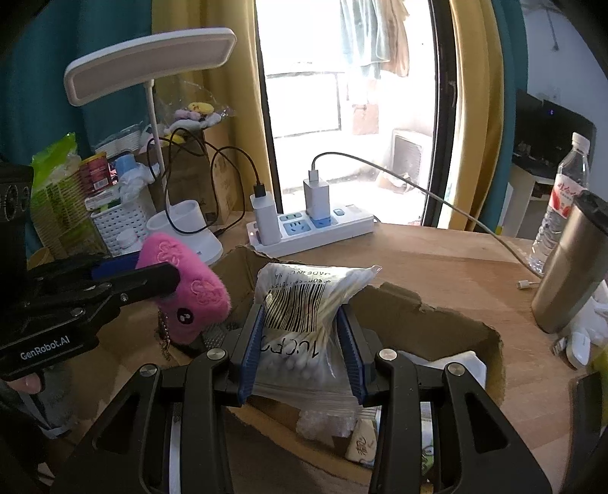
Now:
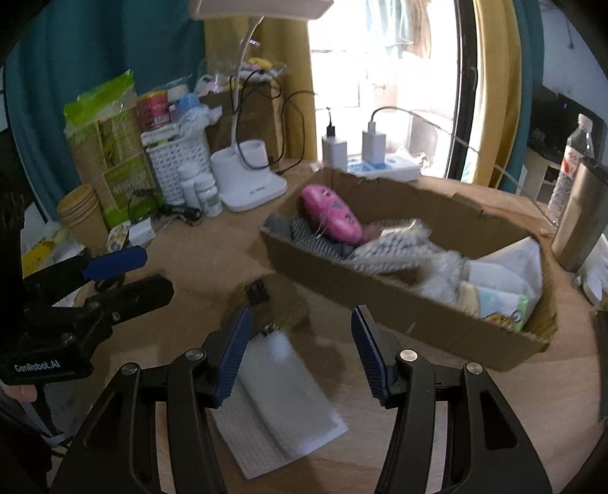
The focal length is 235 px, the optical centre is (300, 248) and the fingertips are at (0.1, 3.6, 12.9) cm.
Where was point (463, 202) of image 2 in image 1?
[396, 294]
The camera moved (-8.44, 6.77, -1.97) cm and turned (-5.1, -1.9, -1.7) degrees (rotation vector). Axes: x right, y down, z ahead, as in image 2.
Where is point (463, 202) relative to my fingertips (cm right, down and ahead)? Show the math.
Same point in image 1: (396, 294)
Lens distortion: too large to triangulate
Depth by eye ≈ 18.6 cm
Right of the camera ≈ 16.0 cm
Down from the camera ≈ -4.5 cm
From the fingertips = (right, down, depth) - fingertips = (16.0, -4.5, 18.6) - (0.1, 3.6, 12.9) = (15.9, -8.1, 5.7) cm
If I closed now, would that point be between the fingertips? no
